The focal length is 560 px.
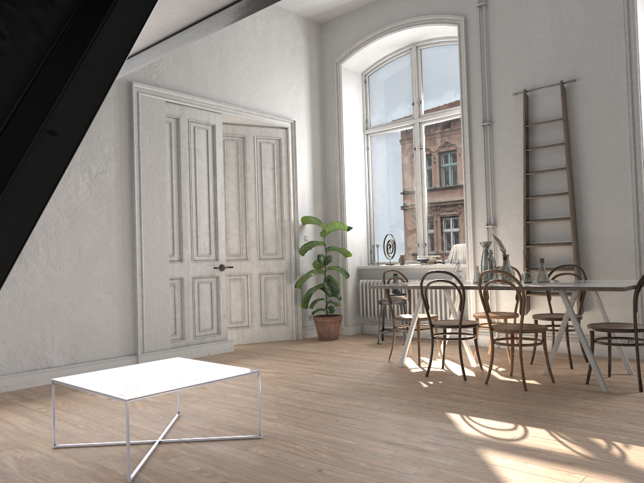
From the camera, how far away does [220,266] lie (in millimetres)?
6518

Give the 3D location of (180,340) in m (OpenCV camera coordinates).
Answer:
(-1.54, 1.03, 6.08)

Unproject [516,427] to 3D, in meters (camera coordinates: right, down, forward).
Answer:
(1.15, 1.08, 3.31)

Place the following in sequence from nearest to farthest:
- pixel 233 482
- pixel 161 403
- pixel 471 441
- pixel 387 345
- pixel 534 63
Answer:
pixel 233 482 < pixel 471 441 < pixel 161 403 < pixel 534 63 < pixel 387 345

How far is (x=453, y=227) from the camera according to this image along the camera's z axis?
282 inches

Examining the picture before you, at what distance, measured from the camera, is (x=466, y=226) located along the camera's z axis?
6.47 metres

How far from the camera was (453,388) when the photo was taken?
14.2 ft

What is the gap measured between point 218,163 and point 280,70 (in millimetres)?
1711

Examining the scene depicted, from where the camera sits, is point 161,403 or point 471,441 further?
point 161,403

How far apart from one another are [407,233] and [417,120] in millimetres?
1523

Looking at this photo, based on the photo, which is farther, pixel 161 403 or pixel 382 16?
pixel 382 16

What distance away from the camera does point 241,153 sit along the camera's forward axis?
7.18 metres

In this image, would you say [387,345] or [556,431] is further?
[387,345]

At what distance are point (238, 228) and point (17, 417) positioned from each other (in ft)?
12.1

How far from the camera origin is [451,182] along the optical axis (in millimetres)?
7173

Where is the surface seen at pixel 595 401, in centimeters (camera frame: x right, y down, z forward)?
(189, 107, 384)

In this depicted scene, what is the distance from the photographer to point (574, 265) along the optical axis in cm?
539

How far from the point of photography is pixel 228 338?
6993 millimetres

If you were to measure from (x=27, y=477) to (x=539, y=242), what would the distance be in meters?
5.06

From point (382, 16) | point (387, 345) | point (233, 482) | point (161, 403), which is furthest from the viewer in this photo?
point (382, 16)

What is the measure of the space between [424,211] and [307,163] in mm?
1725

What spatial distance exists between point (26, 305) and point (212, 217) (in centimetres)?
224

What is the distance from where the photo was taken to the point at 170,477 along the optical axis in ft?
8.85
